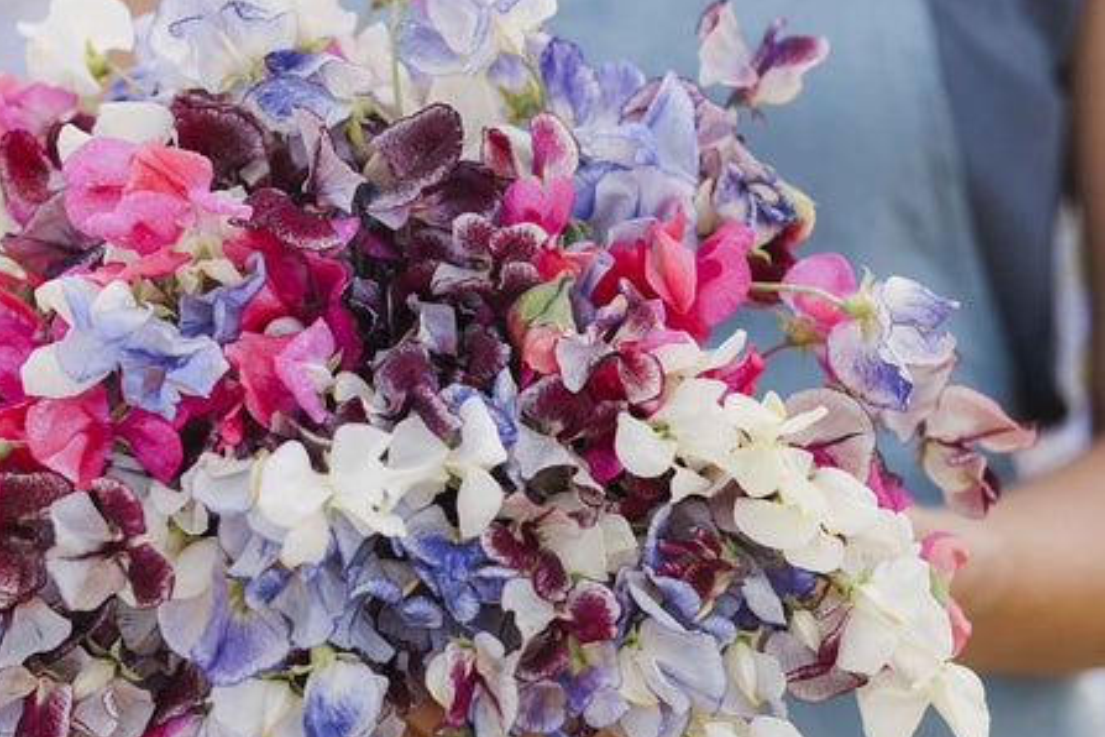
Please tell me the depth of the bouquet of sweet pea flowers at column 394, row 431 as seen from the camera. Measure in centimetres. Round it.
61 centimetres.
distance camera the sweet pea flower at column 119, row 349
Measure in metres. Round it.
0.61 metres.
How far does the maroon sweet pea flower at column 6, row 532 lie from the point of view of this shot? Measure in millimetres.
624 millimetres.
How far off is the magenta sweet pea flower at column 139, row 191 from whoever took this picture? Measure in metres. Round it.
0.62 metres.
